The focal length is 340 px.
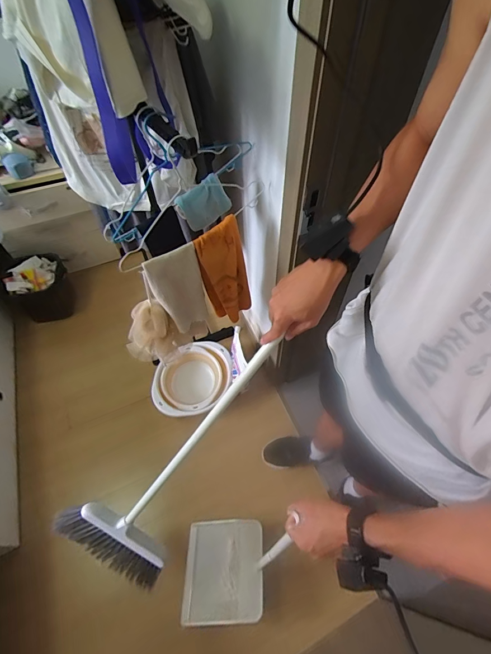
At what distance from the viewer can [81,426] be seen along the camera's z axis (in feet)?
4.444

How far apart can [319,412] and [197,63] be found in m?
1.255

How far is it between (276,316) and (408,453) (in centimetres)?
28.2

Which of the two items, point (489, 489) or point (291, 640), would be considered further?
point (291, 640)

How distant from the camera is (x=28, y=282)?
1.476 m

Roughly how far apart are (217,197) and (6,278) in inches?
44.29

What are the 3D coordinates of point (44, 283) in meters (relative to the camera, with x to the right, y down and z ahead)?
(-0.852, -0.205, 1.498)

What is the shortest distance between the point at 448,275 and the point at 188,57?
2.329 ft

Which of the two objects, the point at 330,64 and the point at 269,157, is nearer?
the point at 330,64

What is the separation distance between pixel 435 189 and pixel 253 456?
49.97 inches

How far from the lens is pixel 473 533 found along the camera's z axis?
35.1 cm

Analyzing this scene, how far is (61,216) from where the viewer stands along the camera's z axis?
58.74 inches

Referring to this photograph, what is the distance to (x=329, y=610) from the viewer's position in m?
1.120

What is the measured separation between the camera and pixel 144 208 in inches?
38.23

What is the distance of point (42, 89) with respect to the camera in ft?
2.261

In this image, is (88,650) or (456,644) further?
(88,650)

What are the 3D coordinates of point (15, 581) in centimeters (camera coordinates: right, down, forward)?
(-67.2, 73.8, 115.1)

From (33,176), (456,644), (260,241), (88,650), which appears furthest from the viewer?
(33,176)

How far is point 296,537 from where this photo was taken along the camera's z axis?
534 mm

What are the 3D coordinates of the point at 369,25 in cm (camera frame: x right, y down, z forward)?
(17.4, -42.2, 41.1)

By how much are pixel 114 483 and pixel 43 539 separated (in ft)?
0.784

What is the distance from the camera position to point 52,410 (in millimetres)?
1437

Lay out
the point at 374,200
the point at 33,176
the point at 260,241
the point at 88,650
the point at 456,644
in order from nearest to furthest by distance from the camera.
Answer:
1. the point at 374,200
2. the point at 456,644
3. the point at 260,241
4. the point at 88,650
5. the point at 33,176
